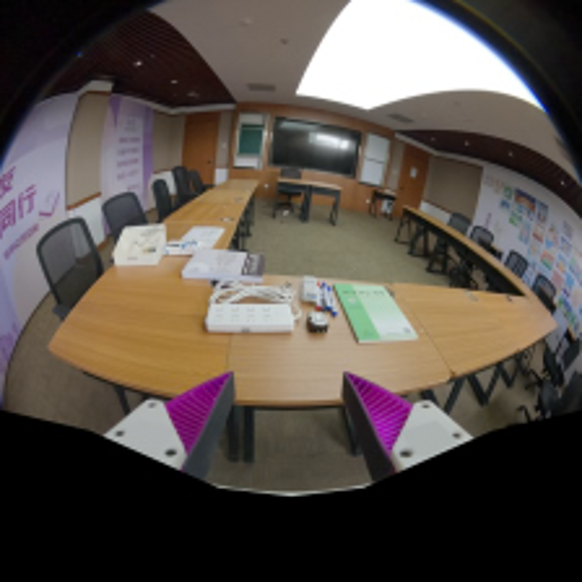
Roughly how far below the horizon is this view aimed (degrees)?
33
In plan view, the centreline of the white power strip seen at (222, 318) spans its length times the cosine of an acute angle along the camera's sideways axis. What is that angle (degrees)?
9
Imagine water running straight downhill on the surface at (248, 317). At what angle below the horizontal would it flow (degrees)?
1
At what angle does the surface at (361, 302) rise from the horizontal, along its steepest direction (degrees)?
1
